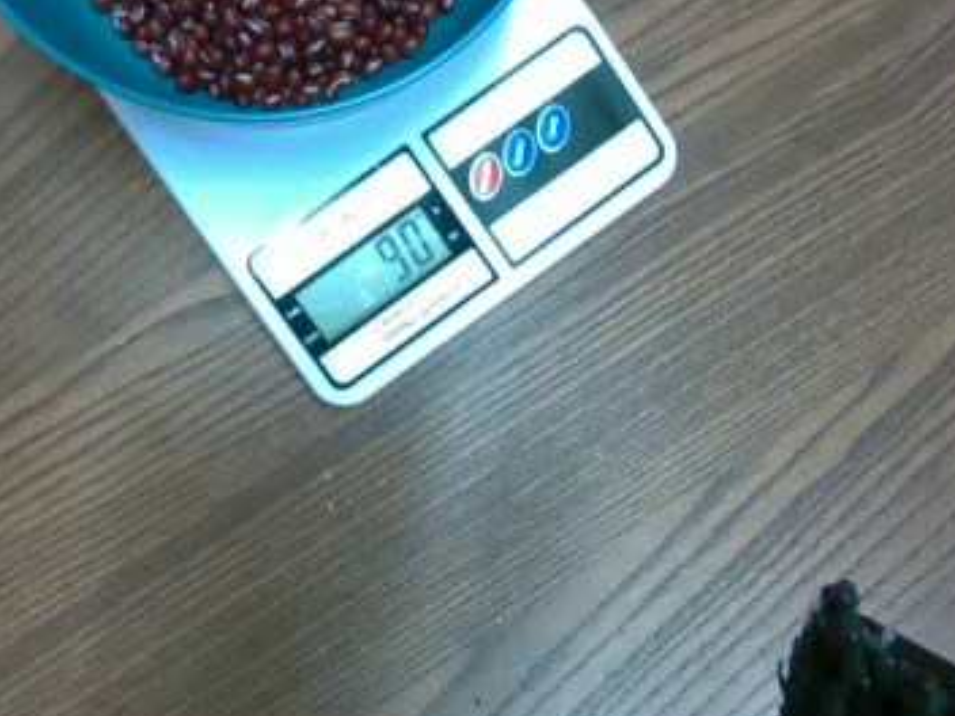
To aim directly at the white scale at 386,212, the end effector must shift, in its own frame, down.
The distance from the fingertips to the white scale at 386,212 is 218 mm.
